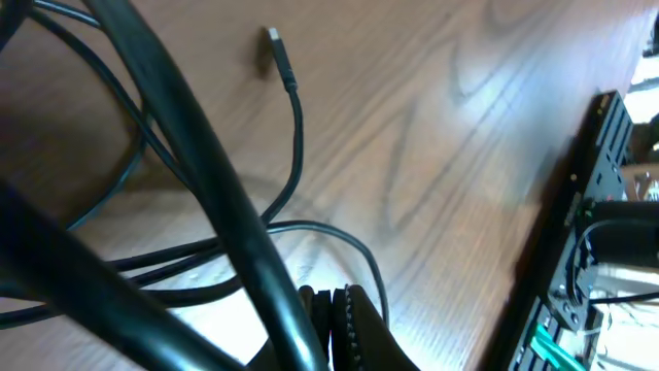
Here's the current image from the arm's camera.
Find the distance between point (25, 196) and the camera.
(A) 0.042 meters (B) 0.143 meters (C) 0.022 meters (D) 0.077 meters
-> B
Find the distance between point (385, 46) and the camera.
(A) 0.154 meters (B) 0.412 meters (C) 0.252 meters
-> C
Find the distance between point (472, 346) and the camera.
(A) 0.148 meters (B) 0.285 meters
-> B
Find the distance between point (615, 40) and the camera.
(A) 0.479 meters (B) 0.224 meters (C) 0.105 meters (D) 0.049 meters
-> A
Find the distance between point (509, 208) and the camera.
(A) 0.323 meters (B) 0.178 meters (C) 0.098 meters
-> A
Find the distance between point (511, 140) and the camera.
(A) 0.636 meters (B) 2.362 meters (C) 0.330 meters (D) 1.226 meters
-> C
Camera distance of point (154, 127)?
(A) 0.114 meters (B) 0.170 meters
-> B
